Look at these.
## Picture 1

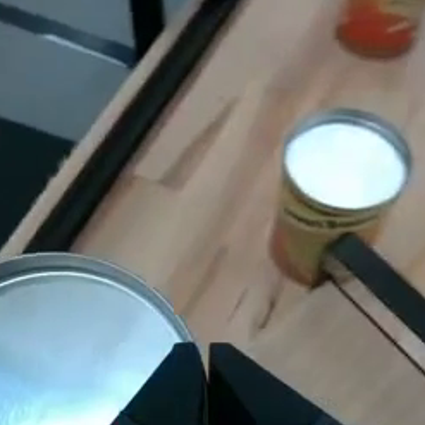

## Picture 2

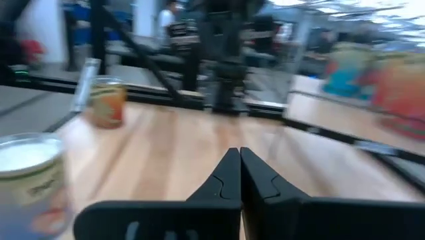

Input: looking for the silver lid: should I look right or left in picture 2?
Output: left
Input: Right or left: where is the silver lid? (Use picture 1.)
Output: right
